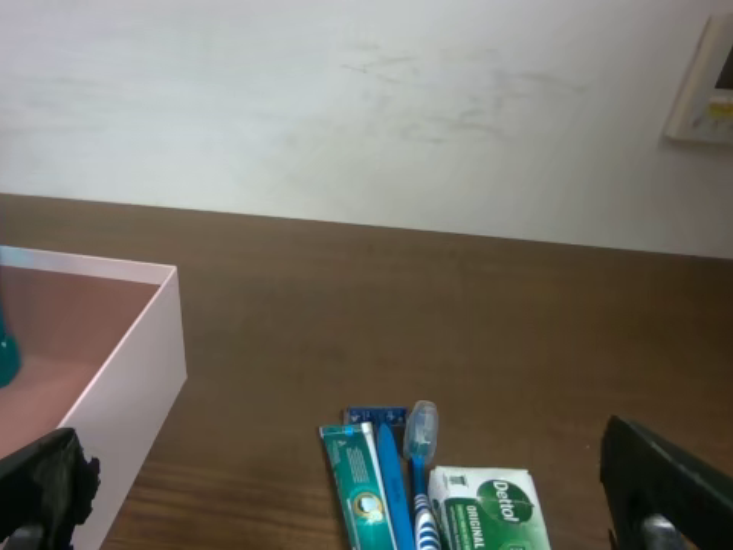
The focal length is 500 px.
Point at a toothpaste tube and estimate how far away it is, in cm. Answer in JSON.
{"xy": [348, 440], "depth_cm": 30.6}
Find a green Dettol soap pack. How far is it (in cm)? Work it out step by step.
Position in the image: (484, 497)
Opposite edges: (434, 507), (539, 507)
Apparent size = 539 − 434 = 105 px
Physical size ≈ 5.2 cm
Distance = focal length × physical size ÷ apparent size = 500 × 5.2 ÷ 105 = 24.8 cm
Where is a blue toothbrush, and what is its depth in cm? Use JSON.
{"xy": [423, 420], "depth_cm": 30.6}
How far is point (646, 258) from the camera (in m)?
0.61
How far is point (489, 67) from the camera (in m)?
0.54
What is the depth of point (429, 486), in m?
0.27
